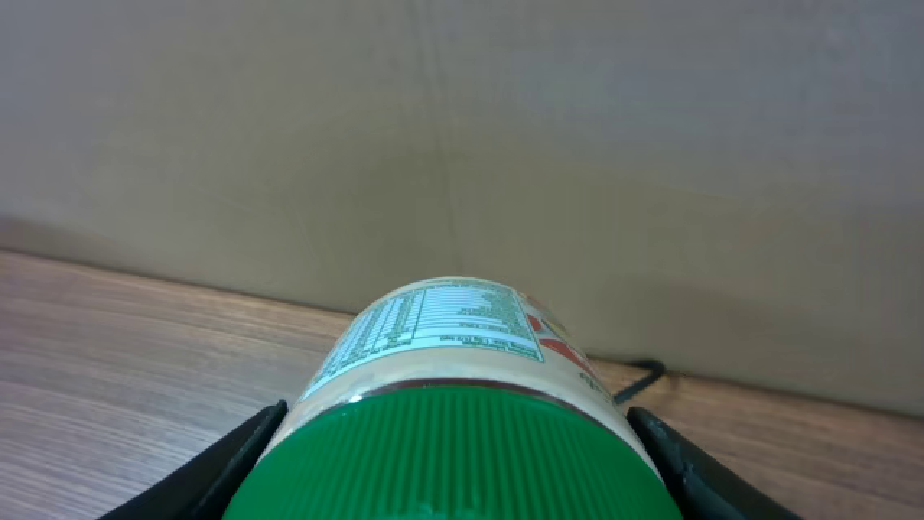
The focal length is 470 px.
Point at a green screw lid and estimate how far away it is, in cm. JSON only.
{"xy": [435, 452], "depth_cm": 5.5}
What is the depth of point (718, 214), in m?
0.181
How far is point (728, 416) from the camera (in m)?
0.246
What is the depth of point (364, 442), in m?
0.059
